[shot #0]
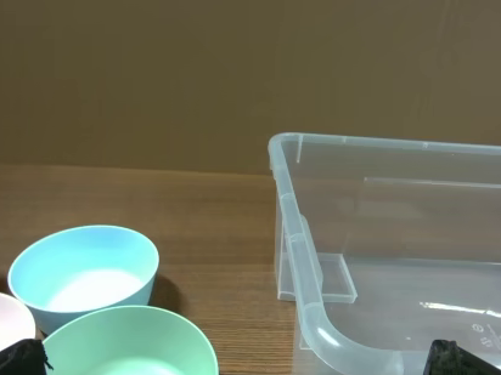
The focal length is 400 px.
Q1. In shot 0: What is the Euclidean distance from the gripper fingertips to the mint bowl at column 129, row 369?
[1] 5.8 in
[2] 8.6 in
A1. 2

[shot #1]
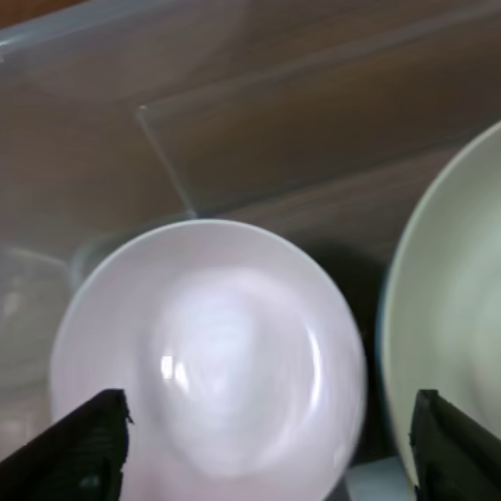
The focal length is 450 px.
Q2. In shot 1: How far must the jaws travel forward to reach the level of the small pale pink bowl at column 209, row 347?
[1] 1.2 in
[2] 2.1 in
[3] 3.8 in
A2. 3

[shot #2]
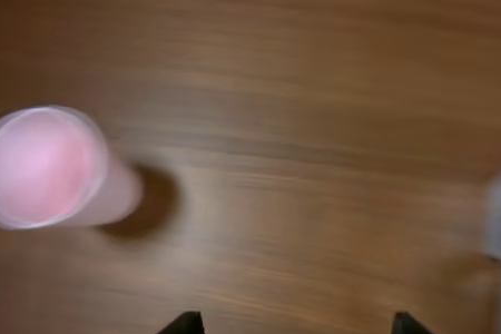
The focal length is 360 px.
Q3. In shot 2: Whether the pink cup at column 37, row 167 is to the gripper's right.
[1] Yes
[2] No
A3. 2

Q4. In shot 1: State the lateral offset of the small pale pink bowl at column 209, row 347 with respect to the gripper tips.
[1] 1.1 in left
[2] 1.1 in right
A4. 1

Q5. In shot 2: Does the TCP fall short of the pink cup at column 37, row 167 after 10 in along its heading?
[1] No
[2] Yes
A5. 1

